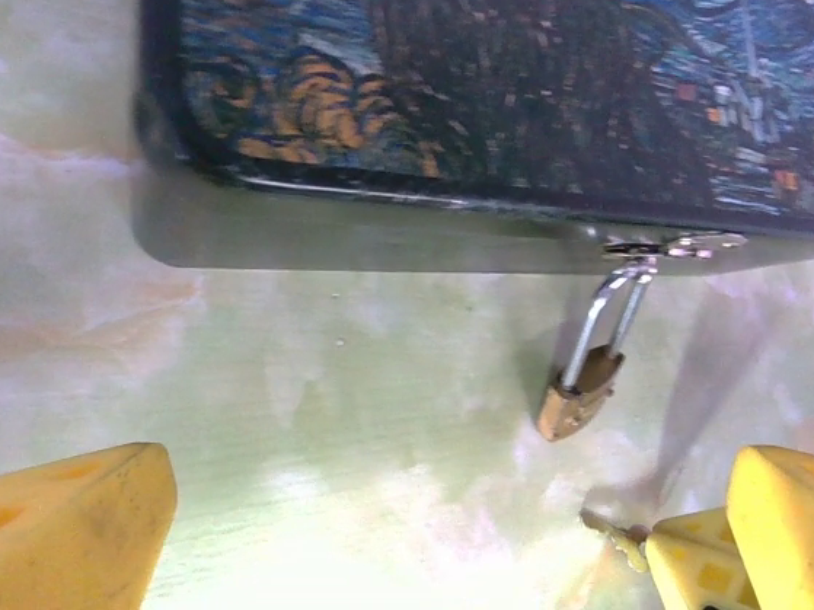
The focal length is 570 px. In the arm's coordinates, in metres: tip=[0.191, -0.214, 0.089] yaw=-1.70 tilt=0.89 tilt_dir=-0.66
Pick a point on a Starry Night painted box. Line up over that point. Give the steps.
Starry Night painted box: pixel (487, 42)
Going straight down, the gripper lands at: (304, 419)
Gap right in the image ≈ 0.001 m
Gap up in the image ≈ 0.069 m
Image right, in the arm's axes = (cos(yaw), sin(yaw)) = (cos(-1.70), sin(-1.70)) = (-0.129, -0.992)
Image up, in the arm's axes = (-sin(yaw), cos(yaw)) = (0.992, -0.129)
Move = gap right * image right + gap up * image up = 0.001 * (-0.129, -0.992) + 0.069 * (0.992, -0.129) = (0.068, -0.010) m
New position = tip + move = (0.191, -0.214) + (0.068, -0.010) = (0.259, -0.224) m
Length of the move = sqrt(0.068^2 + (-0.010)^2) = 0.069 m
Lined up to begin with (within 0.02 m)? 0.069 >= 0.02, so no
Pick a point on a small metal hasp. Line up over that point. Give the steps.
Small metal hasp: pixel (677, 246)
Going straight down, the gripper lands at: (304, 419)
Gap right in the image ≈ 0.063 m
Gap up in the image ≈ 0.042 m
Image right, in the arm's axes = (cos(yaw), sin(yaw)) = (cos(-1.70), sin(-1.70)) = (-0.129, -0.992)
Image up, in the arm's axes = (-sin(yaw), cos(yaw)) = (0.992, -0.129)
Move = gap right * image right + gap up * image up = 0.063 * (-0.129, -0.992) + 0.042 * (0.992, -0.129) = (0.034, -0.068) m
New position = tip + move = (0.191, -0.214) + (0.034, -0.068) = (0.225, -0.282) m
Length of the move = sqrt(0.034^2 + (-0.068)^2) = 0.076 m
Lined up to begin with (within 0.02 m)? 0.076 >= 0.02, so no
